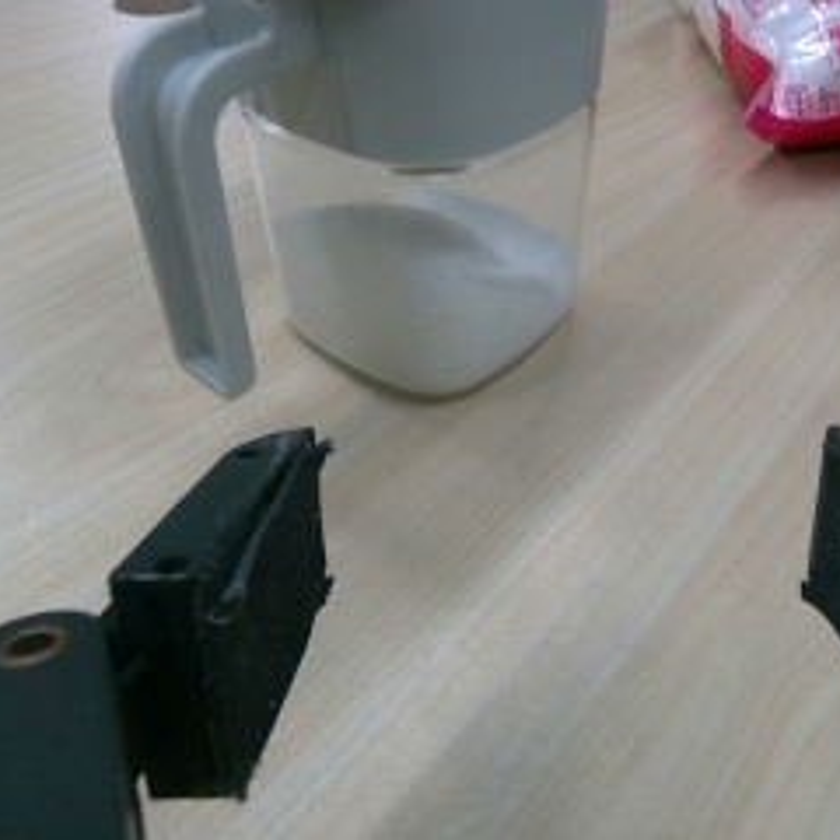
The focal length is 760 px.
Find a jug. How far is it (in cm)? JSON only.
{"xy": [418, 99], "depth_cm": 14.1}
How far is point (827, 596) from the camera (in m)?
0.10
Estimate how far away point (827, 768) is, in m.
0.14
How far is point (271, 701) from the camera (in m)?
0.08
